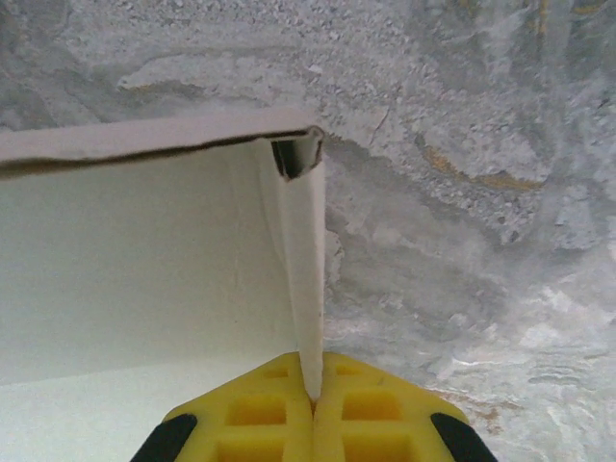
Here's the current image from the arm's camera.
<question>I want to know the distance between the gripper fingertips and the paper box located at (161, 241).</question>
<answer>5.6 cm away.</answer>
